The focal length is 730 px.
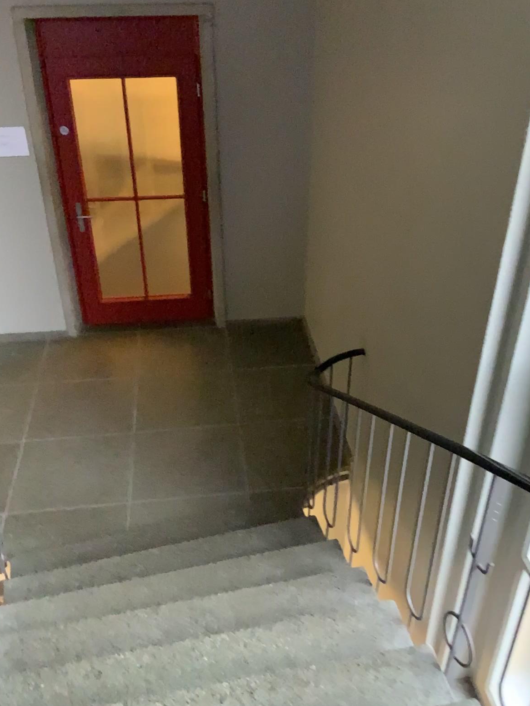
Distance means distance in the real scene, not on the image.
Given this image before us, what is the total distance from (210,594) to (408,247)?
1.77 metres

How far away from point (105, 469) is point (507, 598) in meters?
2.70

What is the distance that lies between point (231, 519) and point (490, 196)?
8.40ft

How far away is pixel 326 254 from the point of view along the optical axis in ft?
16.3

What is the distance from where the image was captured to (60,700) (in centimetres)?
248

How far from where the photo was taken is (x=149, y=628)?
115 inches

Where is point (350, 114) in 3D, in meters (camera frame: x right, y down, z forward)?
(0.49, -1.36, 4.14)

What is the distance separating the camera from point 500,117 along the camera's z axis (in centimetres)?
222

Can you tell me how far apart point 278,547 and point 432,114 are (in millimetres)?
2166

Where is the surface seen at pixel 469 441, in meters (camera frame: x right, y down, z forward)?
(0.73, 0.32, 2.58)

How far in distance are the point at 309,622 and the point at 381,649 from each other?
34cm

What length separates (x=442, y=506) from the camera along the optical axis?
267 cm

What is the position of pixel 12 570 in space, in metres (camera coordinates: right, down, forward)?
(-1.28, 1.11, 3.71)

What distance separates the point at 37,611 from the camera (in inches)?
127

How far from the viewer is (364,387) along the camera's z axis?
4165mm

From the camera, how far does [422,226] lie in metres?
3.06

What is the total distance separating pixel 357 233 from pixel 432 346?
4.31 feet

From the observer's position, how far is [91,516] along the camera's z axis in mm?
4262
